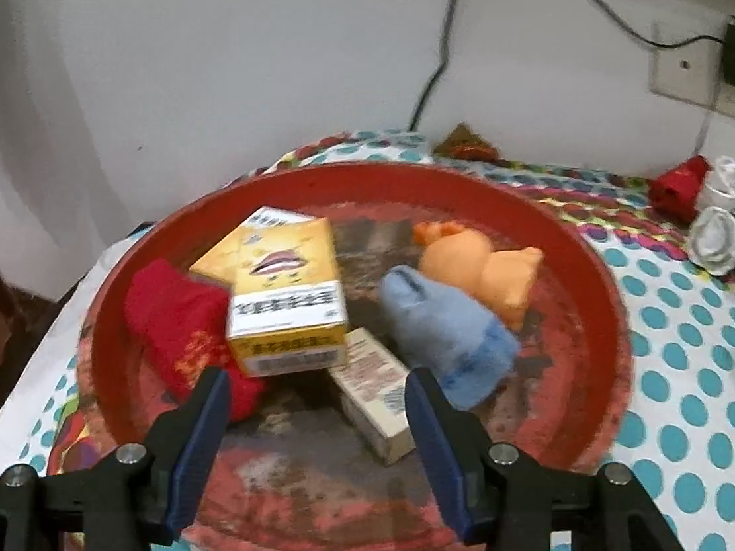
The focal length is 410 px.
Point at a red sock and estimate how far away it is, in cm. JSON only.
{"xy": [174, 314], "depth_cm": 20.7}
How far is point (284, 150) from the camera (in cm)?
55.4
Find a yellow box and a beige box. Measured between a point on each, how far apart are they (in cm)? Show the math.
Yellow box: at (288, 320), depth ~ 17.6 cm
Beige box: at (372, 380), depth ~ 18.1 cm
Gap in the image plane ~ 4.8 cm
Depth gap = 18.1 - 17.6 = 0.5 cm
Total distance = sqrt(gap in the image plane**2 + depth gap**2) = sqrt(4.8**2 + 0.5**2) = 4.8 cm
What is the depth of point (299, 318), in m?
0.176
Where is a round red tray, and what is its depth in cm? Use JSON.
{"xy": [298, 499], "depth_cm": 16.3}
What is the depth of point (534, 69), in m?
0.372
